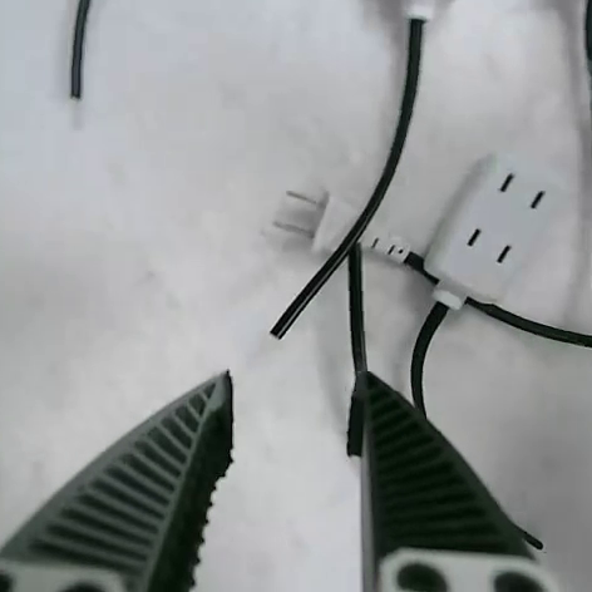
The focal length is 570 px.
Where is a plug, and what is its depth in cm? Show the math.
Pixel: (509, 200)
Edge pixels: (447, 304), (530, 163)
Size in pixels = √((530 - 447)² + (304 - 163)²) = 164 px
Physical size ≈ 5.6 cm
Depth = focal length · physical size / size in pixels = 570 · 5.6 / 164 = 19.5 cm
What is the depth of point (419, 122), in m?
0.196
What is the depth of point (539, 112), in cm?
19.3
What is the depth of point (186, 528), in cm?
9.0
